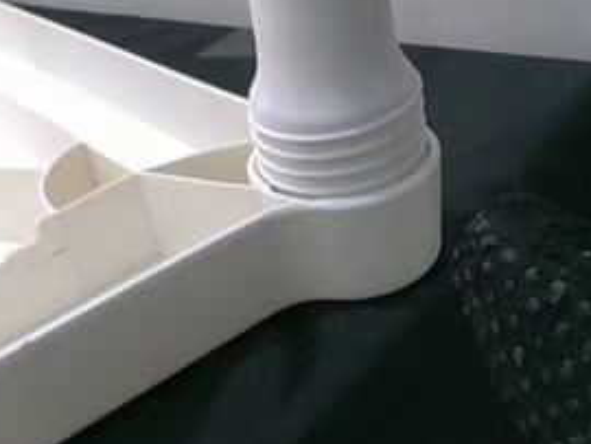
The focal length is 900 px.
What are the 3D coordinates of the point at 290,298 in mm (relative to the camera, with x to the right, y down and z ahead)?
(-2, 22, 264)

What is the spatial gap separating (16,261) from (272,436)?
3.50 inches

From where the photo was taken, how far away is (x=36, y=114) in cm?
36.8

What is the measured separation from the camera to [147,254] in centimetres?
28.7

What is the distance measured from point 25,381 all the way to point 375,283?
0.102 metres

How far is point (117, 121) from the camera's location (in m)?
0.405

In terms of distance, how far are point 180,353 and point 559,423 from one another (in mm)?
168

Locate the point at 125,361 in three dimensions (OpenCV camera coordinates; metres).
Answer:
(-0.044, 0.036, 0.231)

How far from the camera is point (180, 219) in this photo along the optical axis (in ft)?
0.917

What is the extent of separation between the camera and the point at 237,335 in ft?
0.850

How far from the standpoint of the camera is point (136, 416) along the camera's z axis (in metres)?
0.236

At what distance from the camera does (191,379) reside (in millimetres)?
247

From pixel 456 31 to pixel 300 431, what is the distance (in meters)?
0.286

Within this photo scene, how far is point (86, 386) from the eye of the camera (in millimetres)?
225

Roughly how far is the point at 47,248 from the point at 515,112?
0.679 feet

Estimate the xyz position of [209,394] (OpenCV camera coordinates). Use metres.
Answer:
(-0.023, 0.046, 0.242)

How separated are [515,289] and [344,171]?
0.155 meters

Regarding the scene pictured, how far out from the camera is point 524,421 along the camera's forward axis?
3.65 inches
